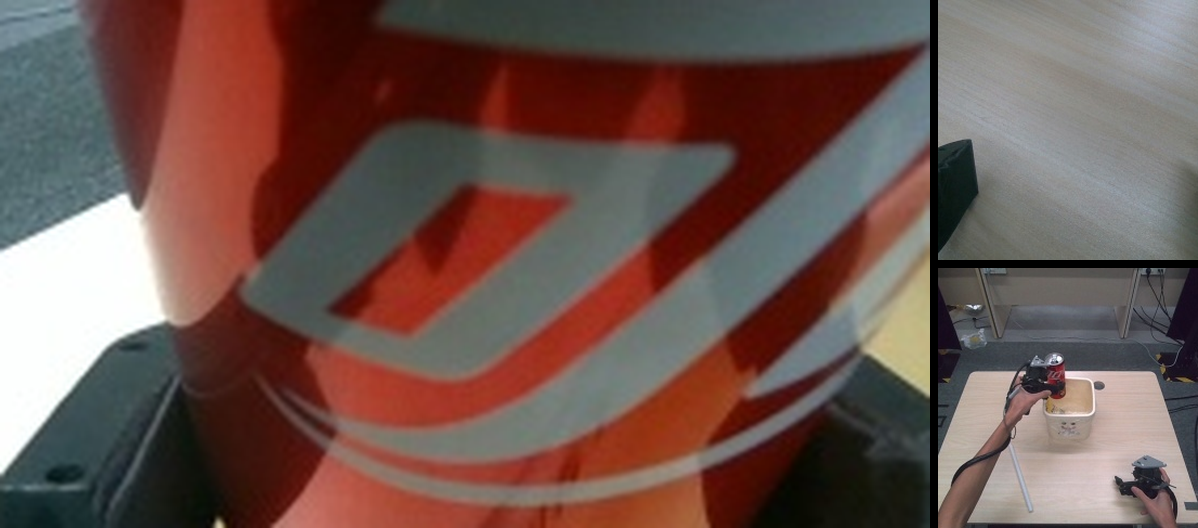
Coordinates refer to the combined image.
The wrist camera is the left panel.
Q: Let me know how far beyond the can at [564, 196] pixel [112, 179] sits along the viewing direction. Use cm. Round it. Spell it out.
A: one hundred nineteen centimetres
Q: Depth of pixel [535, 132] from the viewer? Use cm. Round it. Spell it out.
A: four centimetres
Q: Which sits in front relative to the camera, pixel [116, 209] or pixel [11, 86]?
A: pixel [116, 209]
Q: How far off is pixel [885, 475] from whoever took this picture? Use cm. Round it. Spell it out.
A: seven centimetres
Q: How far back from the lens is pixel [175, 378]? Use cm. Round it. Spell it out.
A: nine centimetres
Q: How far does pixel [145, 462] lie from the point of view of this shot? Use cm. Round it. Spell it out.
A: seven centimetres
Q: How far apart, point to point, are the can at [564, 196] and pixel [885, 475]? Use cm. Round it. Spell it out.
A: five centimetres
